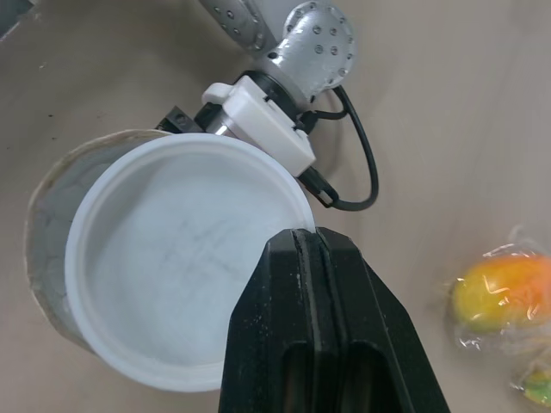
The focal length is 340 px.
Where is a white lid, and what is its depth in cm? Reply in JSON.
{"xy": [175, 224], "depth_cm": 10.3}
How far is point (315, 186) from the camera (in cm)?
20.2
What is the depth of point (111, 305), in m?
0.093
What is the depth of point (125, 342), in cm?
9.0
